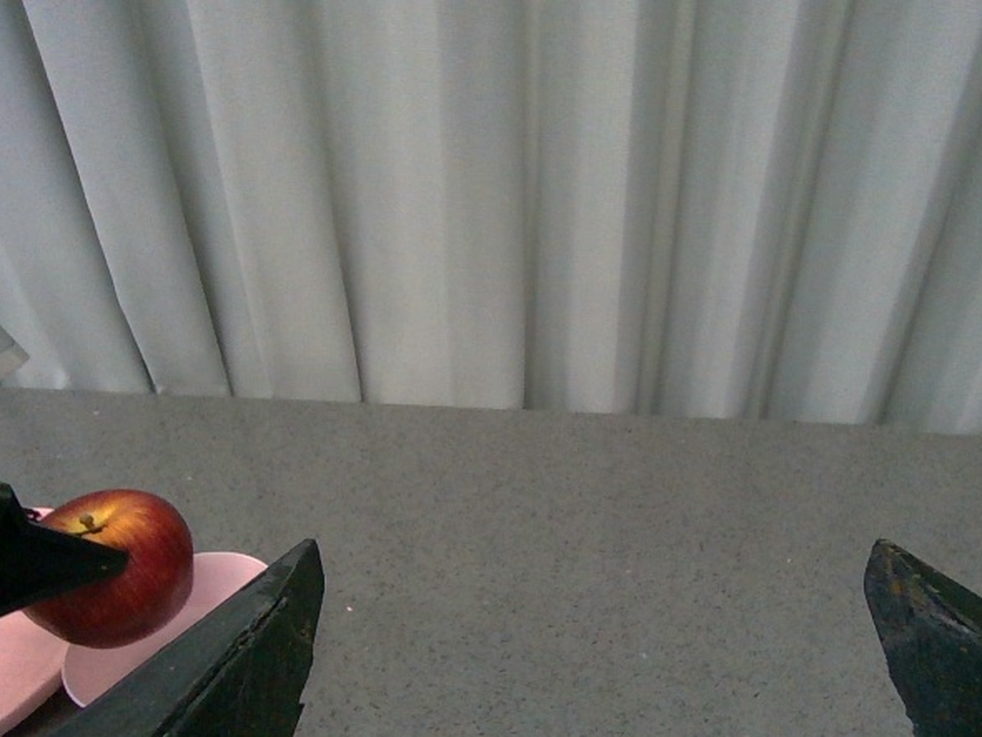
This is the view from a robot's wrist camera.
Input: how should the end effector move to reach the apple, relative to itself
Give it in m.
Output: 0.205 m to the left; 0.175 m down; 0.151 m forward
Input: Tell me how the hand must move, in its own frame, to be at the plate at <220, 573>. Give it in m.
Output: 0.216 m to the left; 0.250 m down; 0.252 m forward
